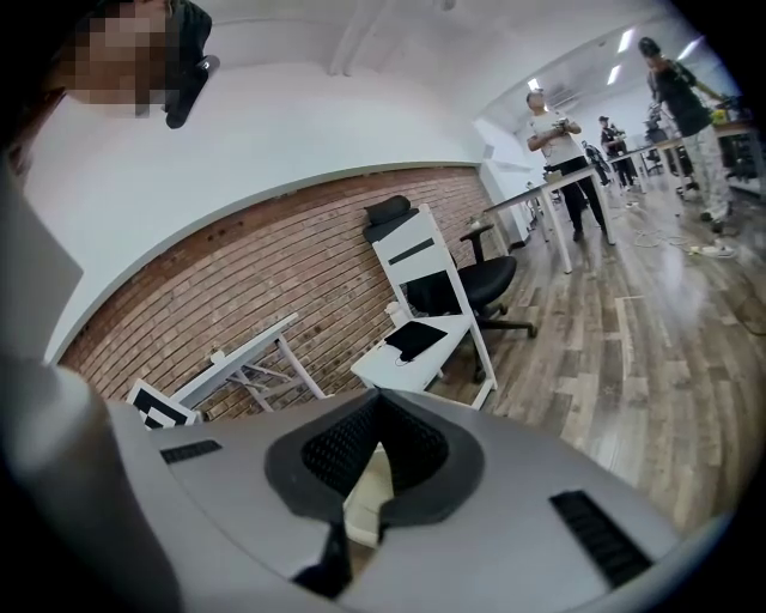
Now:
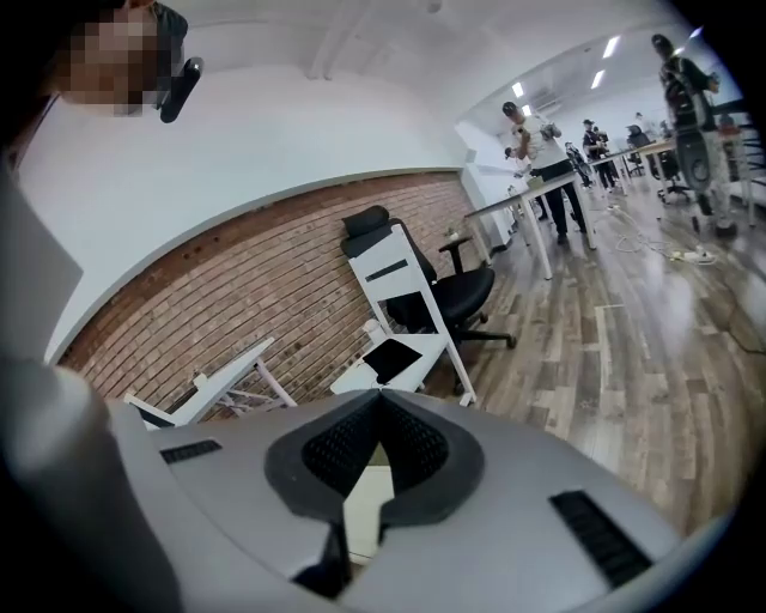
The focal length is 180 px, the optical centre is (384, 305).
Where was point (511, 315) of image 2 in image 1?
[531, 307]
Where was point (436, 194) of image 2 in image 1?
[454, 188]
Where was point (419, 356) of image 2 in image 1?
[444, 334]
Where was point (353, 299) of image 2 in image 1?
[374, 286]
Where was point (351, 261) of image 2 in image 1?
[374, 245]
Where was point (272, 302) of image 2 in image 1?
[294, 285]
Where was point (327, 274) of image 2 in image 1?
[349, 260]
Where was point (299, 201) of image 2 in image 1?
[322, 190]
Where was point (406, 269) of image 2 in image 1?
[431, 249]
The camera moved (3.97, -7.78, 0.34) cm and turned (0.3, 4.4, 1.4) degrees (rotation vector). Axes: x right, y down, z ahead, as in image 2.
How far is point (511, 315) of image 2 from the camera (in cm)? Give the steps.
In image 1: (531, 307)
Lens distortion: too large to triangulate
Depth by eye ≈ 113.4 cm
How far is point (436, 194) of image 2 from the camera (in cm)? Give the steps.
In image 1: (454, 188)
Lens distortion: too large to triangulate
Depth by eye ≈ 183.4 cm
